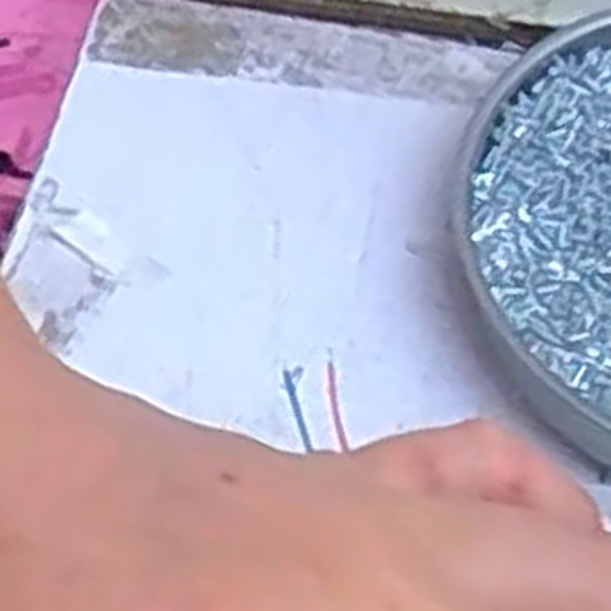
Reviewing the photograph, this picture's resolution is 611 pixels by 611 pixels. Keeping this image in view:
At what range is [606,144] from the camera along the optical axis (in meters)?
0.350

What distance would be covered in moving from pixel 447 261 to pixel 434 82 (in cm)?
6.1

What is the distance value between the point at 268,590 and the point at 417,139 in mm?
211

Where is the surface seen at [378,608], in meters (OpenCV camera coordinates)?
(0.009, 0.040, 0.184)

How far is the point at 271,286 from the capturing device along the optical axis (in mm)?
343

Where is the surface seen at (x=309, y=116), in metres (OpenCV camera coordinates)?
(0.001, -0.049, 0.374)

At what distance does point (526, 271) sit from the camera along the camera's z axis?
0.337 metres

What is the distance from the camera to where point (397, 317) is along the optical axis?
1.106 feet

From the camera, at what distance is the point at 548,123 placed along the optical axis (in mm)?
349

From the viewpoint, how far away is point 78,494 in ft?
0.612

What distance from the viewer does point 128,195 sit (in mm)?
358

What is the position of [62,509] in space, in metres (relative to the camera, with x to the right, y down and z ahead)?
(-0.031, 0.026, 0.184)

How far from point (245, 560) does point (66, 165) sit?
202mm

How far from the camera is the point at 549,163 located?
1.136 feet

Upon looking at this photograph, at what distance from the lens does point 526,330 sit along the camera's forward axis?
12.81 inches

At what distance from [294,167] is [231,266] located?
0.034 m

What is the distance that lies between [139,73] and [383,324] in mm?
101
